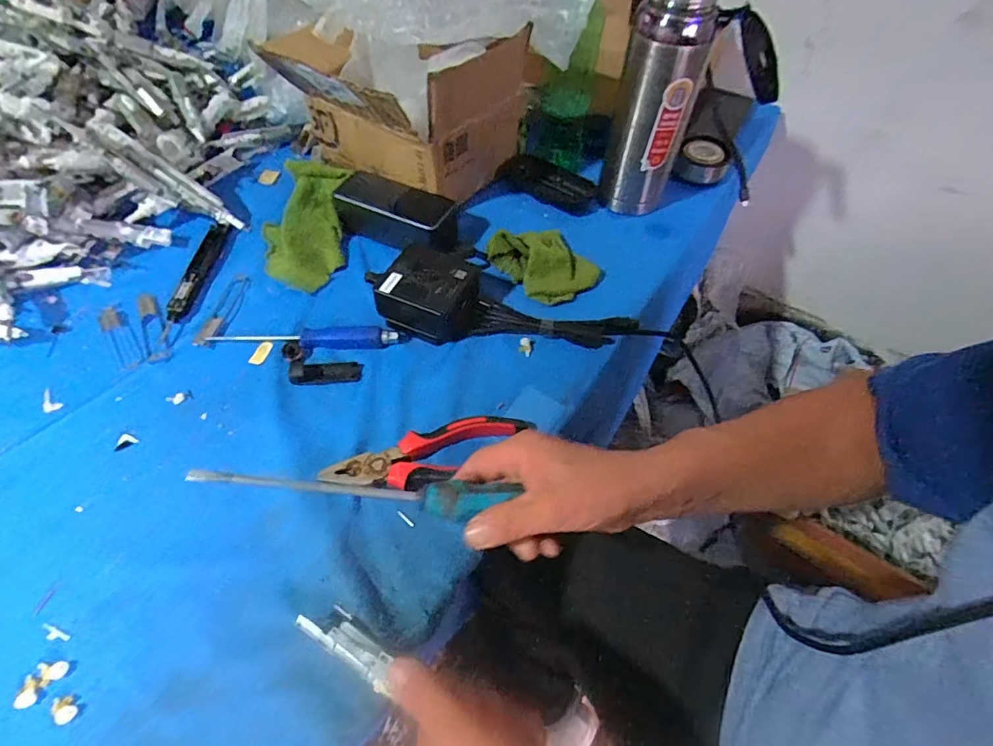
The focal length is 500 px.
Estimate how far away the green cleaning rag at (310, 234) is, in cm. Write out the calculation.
Edge pixels: (308, 160), (304, 292)
Actual size ≈ 14.6 cm
Apparent size = √((308 − 304)² + (292 − 160)²) = 132 px
Depth = focal length × actual size ÷ apparent size = 500 × 14.6 ÷ 132 = 55.3 cm
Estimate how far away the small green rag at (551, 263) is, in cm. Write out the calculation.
Edge pixels: (498, 229), (575, 299)
Actual size ≈ 11.0 cm
Apparent size = √((575 − 498)² + (299 − 229)²) = 104 px
Depth = focal length × actual size ÷ apparent size = 500 × 11.0 ÷ 104 = 52.9 cm
